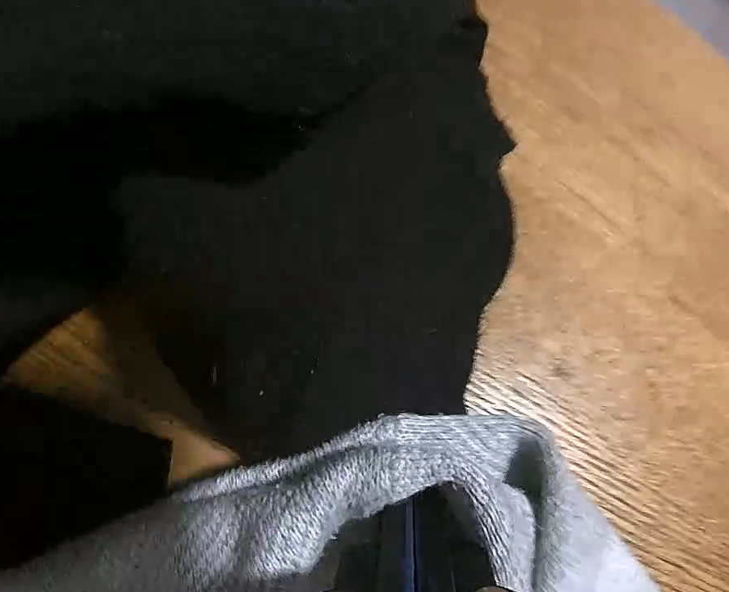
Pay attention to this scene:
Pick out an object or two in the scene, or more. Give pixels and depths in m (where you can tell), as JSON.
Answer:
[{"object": "sweater", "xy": [247, 548], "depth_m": 0.112}, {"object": "black garment", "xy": [124, 97]}]

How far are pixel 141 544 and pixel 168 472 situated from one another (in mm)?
27

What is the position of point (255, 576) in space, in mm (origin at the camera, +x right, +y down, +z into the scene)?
(-28, 67, 108)

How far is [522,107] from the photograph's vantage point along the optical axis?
25.1 centimetres

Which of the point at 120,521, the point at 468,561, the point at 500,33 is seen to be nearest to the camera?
the point at 468,561

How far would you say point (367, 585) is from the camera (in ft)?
0.254

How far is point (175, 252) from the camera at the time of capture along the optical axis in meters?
0.154

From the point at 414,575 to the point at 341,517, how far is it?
38 millimetres

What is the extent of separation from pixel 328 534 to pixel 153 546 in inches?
1.83

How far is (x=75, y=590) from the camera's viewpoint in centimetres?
10.1

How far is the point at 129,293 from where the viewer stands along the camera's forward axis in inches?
6.12

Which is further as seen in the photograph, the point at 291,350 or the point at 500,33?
the point at 500,33

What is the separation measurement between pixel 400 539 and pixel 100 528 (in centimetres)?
8.8

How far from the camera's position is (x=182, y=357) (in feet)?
0.488

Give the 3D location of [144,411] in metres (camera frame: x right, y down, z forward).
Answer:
(-0.068, 0.033, 0.142)

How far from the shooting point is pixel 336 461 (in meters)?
0.125

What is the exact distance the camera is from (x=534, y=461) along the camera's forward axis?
0.132 m

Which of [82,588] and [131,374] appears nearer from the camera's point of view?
[82,588]
